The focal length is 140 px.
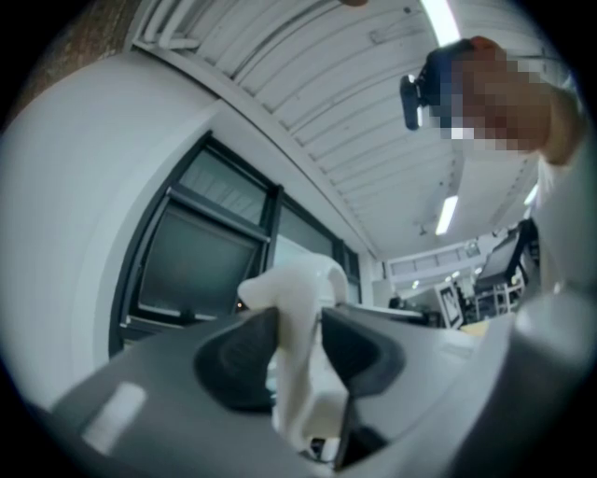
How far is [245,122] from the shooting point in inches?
38.13

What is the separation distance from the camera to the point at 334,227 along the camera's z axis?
2415 millimetres

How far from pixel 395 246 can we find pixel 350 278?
2.139 metres

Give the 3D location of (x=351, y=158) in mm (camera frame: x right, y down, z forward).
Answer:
(626, -973, 1516)

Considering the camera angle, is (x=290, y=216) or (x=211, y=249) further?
(x=290, y=216)

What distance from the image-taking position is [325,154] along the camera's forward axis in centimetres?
150.3

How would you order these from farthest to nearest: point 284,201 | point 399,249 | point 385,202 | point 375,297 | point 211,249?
point 399,249 > point 375,297 > point 385,202 > point 284,201 > point 211,249

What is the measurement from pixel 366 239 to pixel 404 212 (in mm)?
994

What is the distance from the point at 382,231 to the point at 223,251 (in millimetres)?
3196

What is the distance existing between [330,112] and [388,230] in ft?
8.873

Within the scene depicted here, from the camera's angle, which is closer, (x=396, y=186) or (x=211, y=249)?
(x=211, y=249)

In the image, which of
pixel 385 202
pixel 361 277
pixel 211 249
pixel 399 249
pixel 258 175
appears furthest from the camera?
pixel 399 249

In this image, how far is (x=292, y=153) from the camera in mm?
1329

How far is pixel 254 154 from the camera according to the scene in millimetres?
1239

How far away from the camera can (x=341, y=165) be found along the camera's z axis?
5.319 ft

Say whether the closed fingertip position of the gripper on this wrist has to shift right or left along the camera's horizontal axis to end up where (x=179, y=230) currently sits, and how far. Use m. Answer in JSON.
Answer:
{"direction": "left", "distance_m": 0.854}

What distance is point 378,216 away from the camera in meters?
2.480

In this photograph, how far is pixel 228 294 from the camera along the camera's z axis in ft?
3.533

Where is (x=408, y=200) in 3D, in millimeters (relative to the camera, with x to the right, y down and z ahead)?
(1854, -652, 2012)

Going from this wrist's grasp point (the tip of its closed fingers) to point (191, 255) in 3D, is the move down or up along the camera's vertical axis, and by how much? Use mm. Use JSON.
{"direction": "down", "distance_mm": 72}

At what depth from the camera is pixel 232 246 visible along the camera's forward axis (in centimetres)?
112.3

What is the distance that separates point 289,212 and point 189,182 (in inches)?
47.65

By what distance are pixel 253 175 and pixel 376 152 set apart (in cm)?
145.3

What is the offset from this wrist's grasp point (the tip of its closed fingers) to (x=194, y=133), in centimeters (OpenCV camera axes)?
(-66.5, -71.3, 52.3)

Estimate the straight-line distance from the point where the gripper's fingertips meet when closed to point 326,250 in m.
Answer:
2.393

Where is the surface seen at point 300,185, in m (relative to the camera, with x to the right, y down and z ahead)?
(0.015, -0.632, 1.613)
